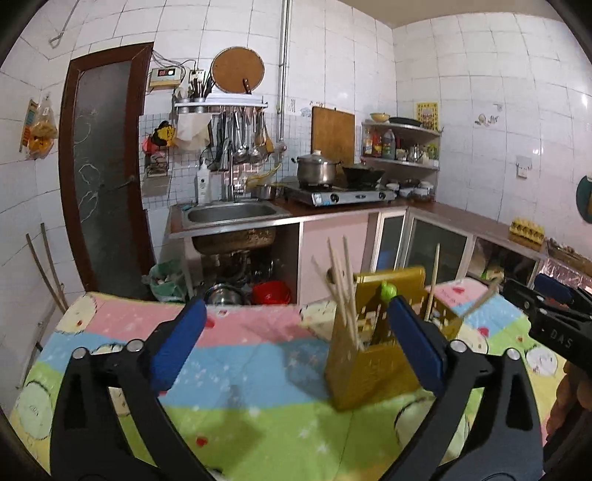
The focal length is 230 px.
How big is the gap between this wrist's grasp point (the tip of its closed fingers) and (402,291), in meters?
0.20

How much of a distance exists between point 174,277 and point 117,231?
0.54m

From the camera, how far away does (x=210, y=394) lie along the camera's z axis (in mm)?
237

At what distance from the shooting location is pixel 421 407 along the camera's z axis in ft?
0.69

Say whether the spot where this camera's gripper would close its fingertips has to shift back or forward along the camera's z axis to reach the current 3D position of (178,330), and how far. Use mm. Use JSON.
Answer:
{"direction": "back", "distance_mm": 48}

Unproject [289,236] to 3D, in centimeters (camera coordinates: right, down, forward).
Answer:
(-3.3, 0.5, 122.5)

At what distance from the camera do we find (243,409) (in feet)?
0.74

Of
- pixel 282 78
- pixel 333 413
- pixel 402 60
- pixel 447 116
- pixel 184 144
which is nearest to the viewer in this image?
pixel 333 413

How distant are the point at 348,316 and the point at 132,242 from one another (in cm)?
152.2

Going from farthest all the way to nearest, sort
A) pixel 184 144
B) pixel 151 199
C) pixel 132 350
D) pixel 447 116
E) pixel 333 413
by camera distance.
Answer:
pixel 447 116
pixel 151 199
pixel 184 144
pixel 333 413
pixel 132 350

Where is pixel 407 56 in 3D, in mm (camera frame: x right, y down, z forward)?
(1175, -1887, 1637)

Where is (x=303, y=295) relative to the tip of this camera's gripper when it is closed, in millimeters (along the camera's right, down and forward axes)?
(48, 329, 1225)

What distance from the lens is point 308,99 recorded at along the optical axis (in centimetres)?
151.6

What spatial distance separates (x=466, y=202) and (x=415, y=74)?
1.38 meters

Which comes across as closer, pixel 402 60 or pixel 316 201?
pixel 316 201

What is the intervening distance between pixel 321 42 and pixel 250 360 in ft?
6.90

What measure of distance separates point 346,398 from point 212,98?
1.50 metres

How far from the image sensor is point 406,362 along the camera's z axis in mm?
208

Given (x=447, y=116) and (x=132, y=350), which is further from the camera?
(x=447, y=116)

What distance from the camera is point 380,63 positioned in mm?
1717

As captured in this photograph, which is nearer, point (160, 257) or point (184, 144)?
point (184, 144)

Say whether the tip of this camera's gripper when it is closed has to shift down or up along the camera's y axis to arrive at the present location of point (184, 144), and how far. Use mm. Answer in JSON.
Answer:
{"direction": "up", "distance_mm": 546}

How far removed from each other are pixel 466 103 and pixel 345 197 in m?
1.50

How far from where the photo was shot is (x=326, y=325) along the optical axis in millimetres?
381

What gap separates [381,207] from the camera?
1423mm

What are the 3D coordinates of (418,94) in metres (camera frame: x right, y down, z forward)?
(1.210, -1.394, 1.702)

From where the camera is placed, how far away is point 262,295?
4.256ft
